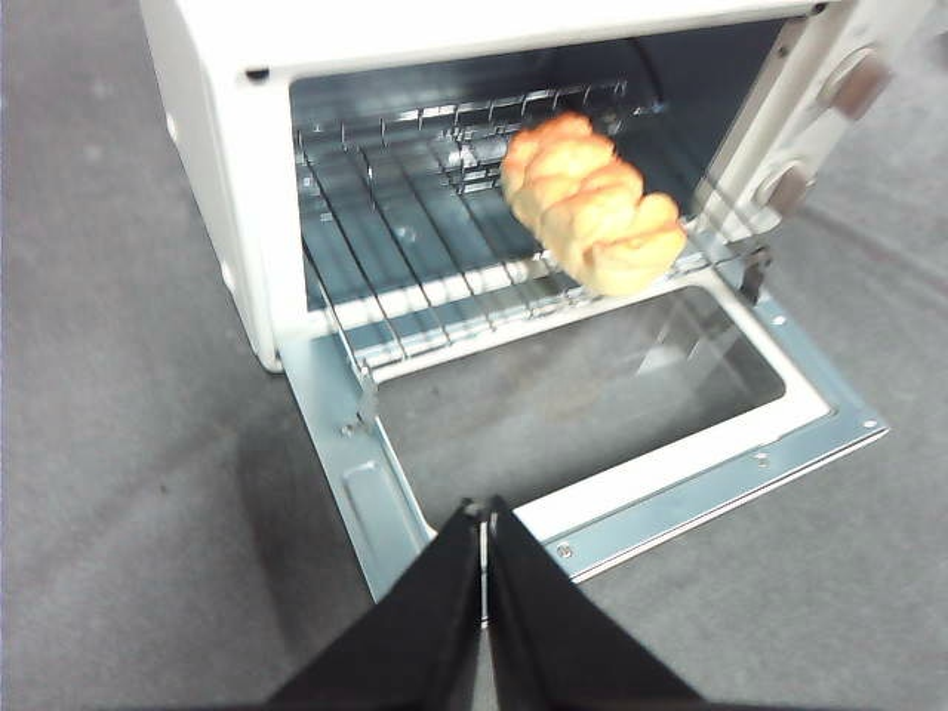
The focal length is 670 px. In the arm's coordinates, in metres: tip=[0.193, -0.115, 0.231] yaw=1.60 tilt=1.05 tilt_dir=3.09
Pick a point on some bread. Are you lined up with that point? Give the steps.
Bread: at (593, 208)
Where the gripper would land, going straight down: below the image
Gap right in the image ≈ 0.065 m
Gap up in the image ≈ 0.211 m
Image right, in the arm's axes = (cos(yaw), sin(yaw)) = (cos(1.60), sin(1.60)) = (-0.029, 1.000)
Image up, in the arm's axes = (-sin(yaw), cos(yaw)) = (-1.000, -0.029)
Move = gap right × image right + gap up × image up = 0.065 × (-0.029, 1.000) + 0.211 × (-1.000, -0.029) = (-0.213, 0.059) m
New position = tip + move = (0.193, -0.115) + (-0.213, 0.059) = (-0.020, -0.056) m
Length of the move = √((-0.213)² + 0.059²) = 0.221 m
Lined up (within 0.02 m)? 0.221 ≥ 0.02, so no
